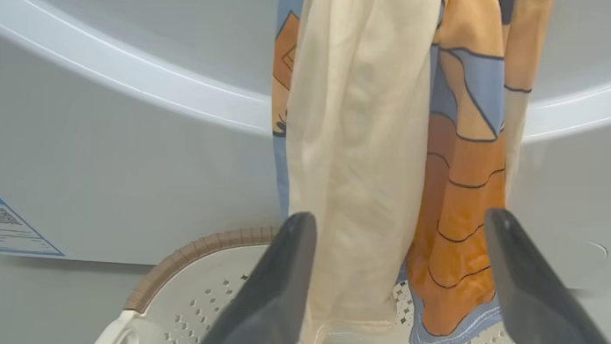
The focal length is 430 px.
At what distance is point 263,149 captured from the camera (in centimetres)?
23.2

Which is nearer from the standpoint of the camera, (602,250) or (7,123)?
(7,123)

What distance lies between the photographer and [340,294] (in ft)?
0.760

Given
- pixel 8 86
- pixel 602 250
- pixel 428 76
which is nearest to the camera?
pixel 428 76

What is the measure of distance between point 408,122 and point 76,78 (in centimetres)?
14.4

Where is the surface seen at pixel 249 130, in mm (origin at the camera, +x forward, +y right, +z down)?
(221, -27, -20)

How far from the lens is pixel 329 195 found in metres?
0.190

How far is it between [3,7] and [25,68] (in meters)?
0.026

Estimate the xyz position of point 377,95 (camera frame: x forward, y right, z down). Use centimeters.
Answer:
(16.2, 2.7, -2.9)

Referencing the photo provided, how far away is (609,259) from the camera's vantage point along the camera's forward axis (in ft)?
1.097

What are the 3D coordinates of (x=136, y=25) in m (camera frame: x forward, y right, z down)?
(0.201, -0.073, -0.064)

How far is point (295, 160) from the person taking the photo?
178 mm

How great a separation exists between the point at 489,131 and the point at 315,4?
0.084m

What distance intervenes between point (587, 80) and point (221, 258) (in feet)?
0.722

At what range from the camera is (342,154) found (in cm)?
17.8

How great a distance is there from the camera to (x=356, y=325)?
0.260 m

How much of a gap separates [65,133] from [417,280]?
19.2 cm

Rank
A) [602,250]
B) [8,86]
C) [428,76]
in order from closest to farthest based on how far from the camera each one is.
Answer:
[428,76] → [8,86] → [602,250]

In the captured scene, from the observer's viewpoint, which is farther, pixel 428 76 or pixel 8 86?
pixel 8 86

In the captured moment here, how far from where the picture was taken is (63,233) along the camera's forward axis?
33.2cm

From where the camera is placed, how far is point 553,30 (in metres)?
0.170

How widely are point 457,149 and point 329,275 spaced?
0.091 meters

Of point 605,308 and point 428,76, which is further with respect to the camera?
point 605,308
